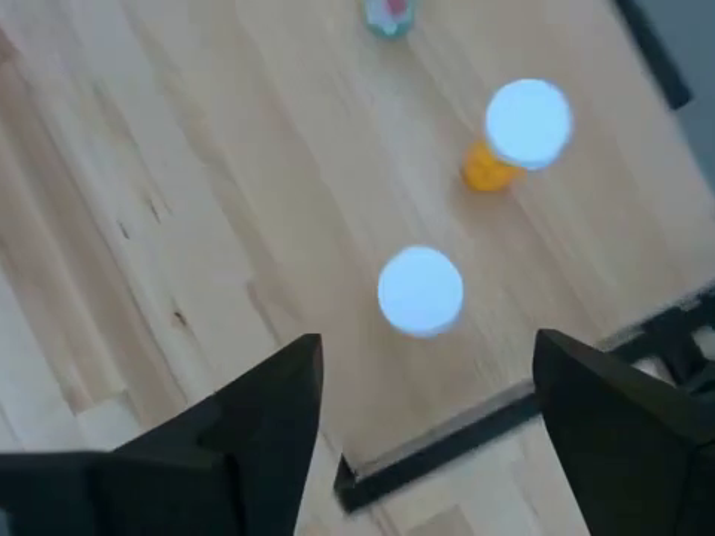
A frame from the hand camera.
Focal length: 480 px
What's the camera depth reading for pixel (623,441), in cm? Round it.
7
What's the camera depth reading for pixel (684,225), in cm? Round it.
19
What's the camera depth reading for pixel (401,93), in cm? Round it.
20
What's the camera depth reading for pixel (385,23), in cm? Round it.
20
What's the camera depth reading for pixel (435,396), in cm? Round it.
20
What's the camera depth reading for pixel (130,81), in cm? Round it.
38
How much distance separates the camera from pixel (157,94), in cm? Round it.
37
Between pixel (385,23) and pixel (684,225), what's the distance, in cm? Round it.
15
